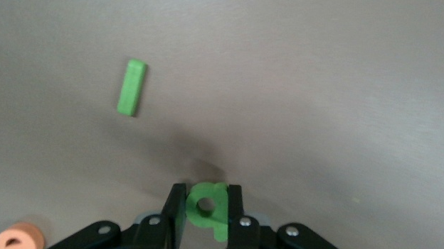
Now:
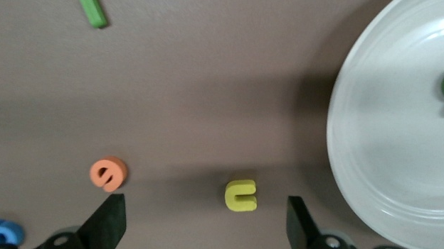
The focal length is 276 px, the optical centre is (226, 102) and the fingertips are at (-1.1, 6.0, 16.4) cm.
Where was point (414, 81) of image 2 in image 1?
out of view
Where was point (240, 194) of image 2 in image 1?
out of view
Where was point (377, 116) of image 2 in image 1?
out of view
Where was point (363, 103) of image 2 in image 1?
out of view
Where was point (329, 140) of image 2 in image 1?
out of view
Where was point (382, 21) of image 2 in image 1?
out of view
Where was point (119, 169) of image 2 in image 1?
[31, 241]
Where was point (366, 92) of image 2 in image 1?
out of view
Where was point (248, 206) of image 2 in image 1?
out of view
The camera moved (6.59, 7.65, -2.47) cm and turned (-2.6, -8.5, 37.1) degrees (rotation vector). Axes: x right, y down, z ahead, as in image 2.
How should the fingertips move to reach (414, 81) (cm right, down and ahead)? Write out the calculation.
Match in image 1: out of view, so can't triangulate
Depth by eye ≈ 18.8 cm
Right of the camera = (x − centre x) × depth ÷ focal length = (414 − 226) × 18.8 ÷ 276 = 12.8 cm
Down from the camera = (y − centre y) × depth ÷ focal length = (81 − 102) × 18.8 ÷ 276 = -1.4 cm
From the fingertips = (right, down, depth) − fingertips = (12.8, -1.4, 18.8) − (-1.1, 6.0, 16.4) = (13.9, -7.4, 2.4) cm
Is that point where the fingertips would close? no
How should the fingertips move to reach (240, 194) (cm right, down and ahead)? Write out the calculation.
Match in image 1: out of view, so can't triangulate
Depth by eye ≈ 21.0 cm
Right of the camera = (x − centre x) × depth ÷ focal length = (240 − 226) × 21.0 ÷ 276 = 1.1 cm
Down from the camera = (y − centre y) × depth ÷ focal length = (194 − 102) × 21.0 ÷ 276 = 7.0 cm
From the fingertips = (right, down, depth) − fingertips = (1.1, 7.0, 21.0) − (-1.1, 6.0, 16.4) = (2.2, 1.0, 4.6) cm
Is that point where the fingertips would close? no
